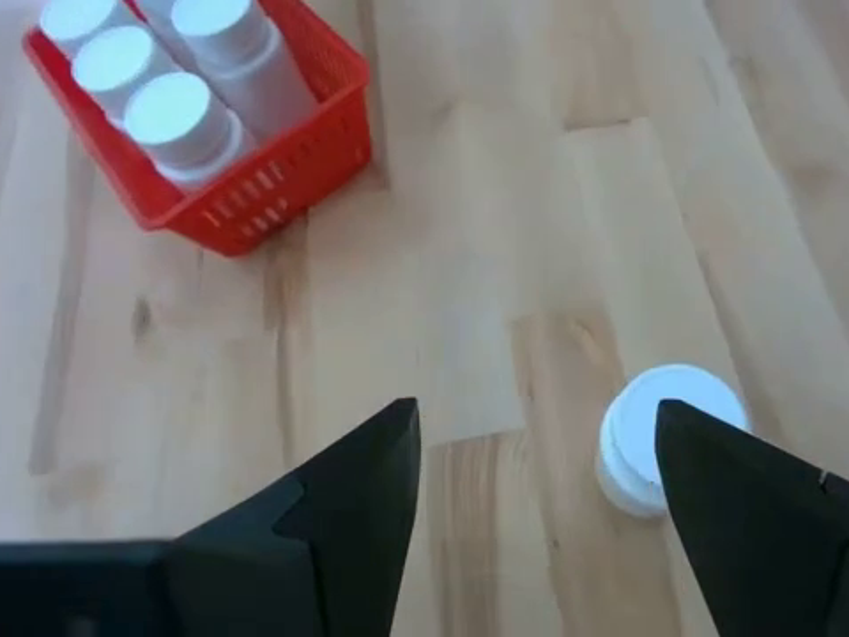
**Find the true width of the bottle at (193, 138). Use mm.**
44 mm

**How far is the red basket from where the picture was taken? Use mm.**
244 mm

